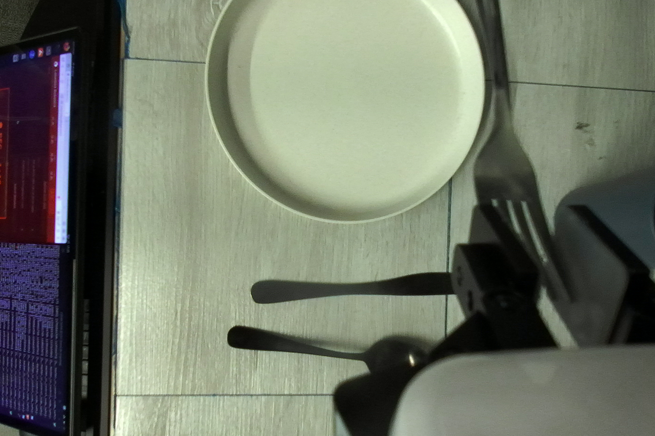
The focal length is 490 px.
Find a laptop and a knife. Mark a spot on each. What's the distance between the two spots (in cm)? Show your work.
Laptop: pixel (7, 234), depth ≈ 45.7 cm
Knife: pixel (350, 289), depth ≈ 46.2 cm
Offset across the image ≈ 32.7 cm
Depth offset = 46.2 − 45.7 = 0.5 cm
Total distance = √(offset across the image² + depth offset²) = √(32.7² + 0.5²) = 32.7 cm
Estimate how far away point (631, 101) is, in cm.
48.8
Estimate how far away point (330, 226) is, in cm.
46.1
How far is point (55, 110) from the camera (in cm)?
43.1
